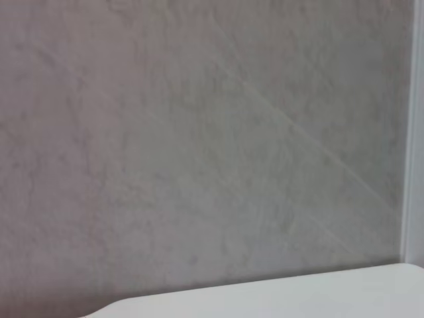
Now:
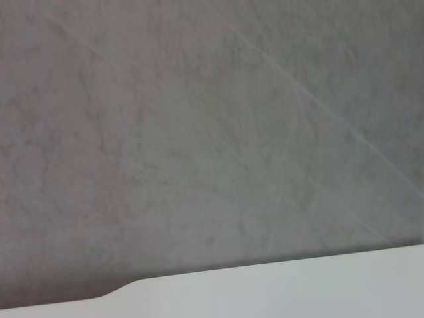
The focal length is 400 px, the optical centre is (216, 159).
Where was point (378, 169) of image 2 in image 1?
[355, 192]
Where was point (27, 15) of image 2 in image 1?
[15, 44]
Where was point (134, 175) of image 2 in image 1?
[118, 198]
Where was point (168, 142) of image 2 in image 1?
[152, 166]
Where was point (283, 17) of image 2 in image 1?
[263, 49]
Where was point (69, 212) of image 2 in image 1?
[54, 233]
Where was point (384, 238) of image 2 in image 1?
[362, 258]
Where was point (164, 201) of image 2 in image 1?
[148, 222]
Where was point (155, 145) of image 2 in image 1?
[139, 168]
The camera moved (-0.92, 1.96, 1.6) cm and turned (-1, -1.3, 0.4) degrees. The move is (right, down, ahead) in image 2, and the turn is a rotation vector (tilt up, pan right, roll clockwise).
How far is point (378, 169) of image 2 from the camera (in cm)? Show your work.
In image 1: (355, 192)
Lens distortion: small
Without the rotation = (355, 192) rotated by (1, 1.3, -0.4) degrees = (365, 184)
Parallax in y = 184 - 169 = 15 px
Pixels from centre = 184 - 159 = 25 px
Depth = (focal length * move down - pixels from centre * move ahead) / parallax = (400 * 1.96 - 25 * 1.6) / 15 = (784 - 40) / 15 = 744 / 15 = 49.6 cm
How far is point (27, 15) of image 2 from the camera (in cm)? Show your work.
In image 1: (15, 44)
Lens distortion: small
Without the rotation = (15, 44) rotated by (1, 1.3, -0.4) degrees = (24, 39)
Parallax in y = 39 - 15 = 24 px
Pixels from centre = 39 - 159 = -120 px
Depth = (focal length * move down - pixels from centre * move ahead) / parallax = (400 * 1.96 - (-120) * 1.6) / 24 = (784 - (-192)) / 24 = 976 / 24 = 40.7 cm
